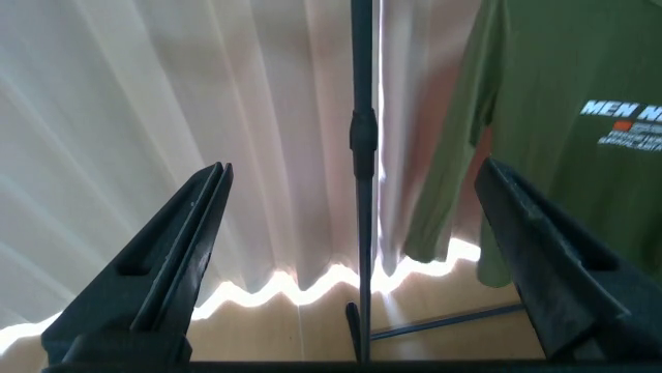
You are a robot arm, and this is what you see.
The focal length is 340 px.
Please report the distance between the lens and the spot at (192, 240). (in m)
0.108 m
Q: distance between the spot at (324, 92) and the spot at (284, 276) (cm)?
64.1 cm
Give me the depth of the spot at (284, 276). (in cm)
109.7 cm
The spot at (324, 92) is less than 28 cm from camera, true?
Nope
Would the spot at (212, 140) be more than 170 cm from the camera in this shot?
Nope
